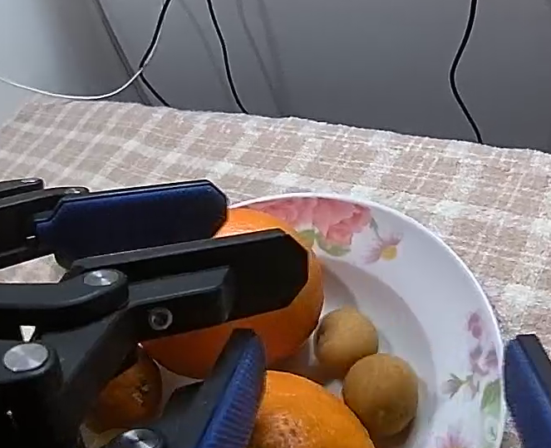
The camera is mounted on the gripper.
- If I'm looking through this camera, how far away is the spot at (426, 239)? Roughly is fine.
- 19 cm
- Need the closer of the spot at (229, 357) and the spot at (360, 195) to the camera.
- The spot at (229, 357)
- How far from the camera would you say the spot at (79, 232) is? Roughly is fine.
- 14 cm
